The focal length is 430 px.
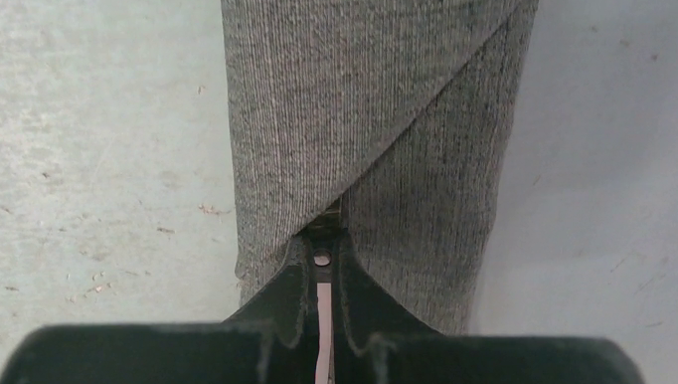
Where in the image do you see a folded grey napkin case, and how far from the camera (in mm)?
(363,71), 115 mm

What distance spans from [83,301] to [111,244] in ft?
0.104

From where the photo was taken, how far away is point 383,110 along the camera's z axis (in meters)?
0.121

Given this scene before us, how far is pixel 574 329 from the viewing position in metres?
0.234

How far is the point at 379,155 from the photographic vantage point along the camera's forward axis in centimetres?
12.9

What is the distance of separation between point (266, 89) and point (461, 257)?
3.49 inches

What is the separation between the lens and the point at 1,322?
164mm

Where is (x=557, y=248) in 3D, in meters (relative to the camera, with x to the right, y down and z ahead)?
(0.101, 0.026, 0.199)

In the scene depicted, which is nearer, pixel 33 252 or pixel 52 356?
pixel 52 356

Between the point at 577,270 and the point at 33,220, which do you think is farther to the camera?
the point at 577,270

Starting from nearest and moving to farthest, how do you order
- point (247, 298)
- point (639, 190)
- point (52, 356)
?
point (52, 356) < point (247, 298) < point (639, 190)

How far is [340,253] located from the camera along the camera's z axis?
11.8 centimetres

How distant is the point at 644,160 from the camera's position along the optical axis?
0.182m

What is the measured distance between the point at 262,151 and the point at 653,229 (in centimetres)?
19.1

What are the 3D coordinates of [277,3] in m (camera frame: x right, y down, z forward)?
(-0.015, -0.047, 0.106)

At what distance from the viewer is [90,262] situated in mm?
157

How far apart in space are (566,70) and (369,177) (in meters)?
0.083

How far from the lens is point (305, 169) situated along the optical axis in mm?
127
